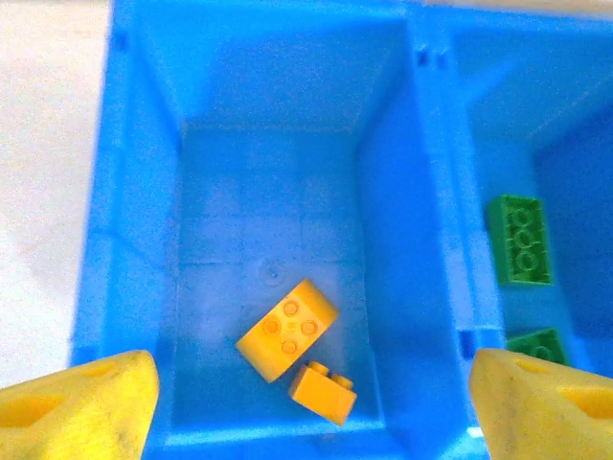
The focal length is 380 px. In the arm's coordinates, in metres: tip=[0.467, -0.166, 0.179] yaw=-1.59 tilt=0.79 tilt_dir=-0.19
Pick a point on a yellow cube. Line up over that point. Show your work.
Yellow cube: pixel (282, 335)
Spot straight below the gripper: (275, 362)
Error right in the image: about 0.004 m
Error up in the image: about 0.015 m
Image right, in the arm's axes = (cos(yaw), sin(yaw)) = (cos(-1.59), sin(-1.59)) = (-0.019, -1.000)
Image up, in the arm's axes = (-sin(yaw), cos(yaw)) = (1.000, -0.019)
Move = error right * image right + error up * image up = 0.004 * (-0.019, -1.000) + 0.015 * (1.000, -0.019) = (0.015, -0.004) m
New position = tip + move = (0.467, -0.166) + (0.015, -0.004) = (0.482, -0.170) m
Length of the move = sqrt(0.015^2 + (-0.004)^2) = 0.016 m
Lined up already (within 0.02 m)? 0.016 < 0.02, so yes
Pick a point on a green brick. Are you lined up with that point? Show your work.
Green brick: pixel (515, 218)
Spot straight below the gripper: (275, 362)
Error right in the image: about 0.170 m
Error up in the image: about 0.096 m
Image right, in the arm's axes = (cos(yaw), sin(yaw)) = (cos(-1.59), sin(-1.59)) = (-0.019, -1.000)
Image up, in the arm's axes = (-sin(yaw), cos(yaw)) = (1.000, -0.019)
Move = error right * image right + error up * image up = 0.170 * (-0.019, -1.000) + 0.096 * (1.000, -0.019) = (0.093, -0.172) m
New position = tip + move = (0.467, -0.166) + (0.093, -0.172) = (0.560, -0.338) m
Length of the move = sqrt(0.093^2 + (-0.172)^2) = 0.196 m
Lined up (within 0.02 m)? 0.196 >= 0.02, so no
